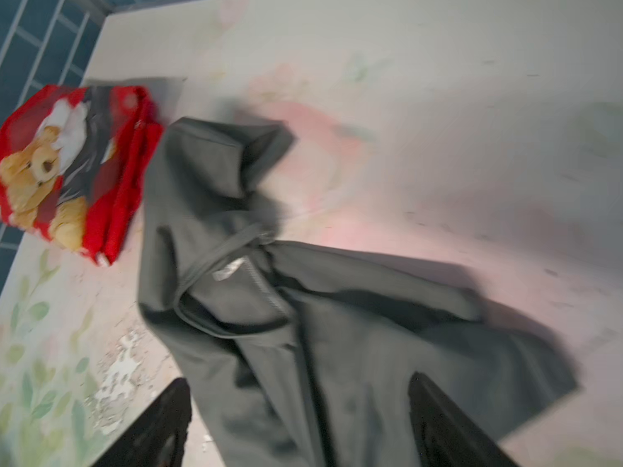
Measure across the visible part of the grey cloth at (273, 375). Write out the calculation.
Physical size ≈ 20.1 cm
Endpoints: (216, 445), (368, 261)
Size in the image = √((368 − 216)² + (445 − 261)²) = 239 px
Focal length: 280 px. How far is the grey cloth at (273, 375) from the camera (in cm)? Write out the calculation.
Distance from the camera = focal length × physical size ÷ size in the image = 280 × 20.1 ÷ 239 = 23.5 cm
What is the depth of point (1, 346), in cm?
43.9
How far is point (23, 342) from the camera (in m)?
0.419
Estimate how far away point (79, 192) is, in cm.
35.0
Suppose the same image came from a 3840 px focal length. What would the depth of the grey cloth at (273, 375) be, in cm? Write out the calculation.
Distance from the camera = focal length × physical size ÷ size in the image = 3840 × 20.1 ÷ 239 = 322.9 cm
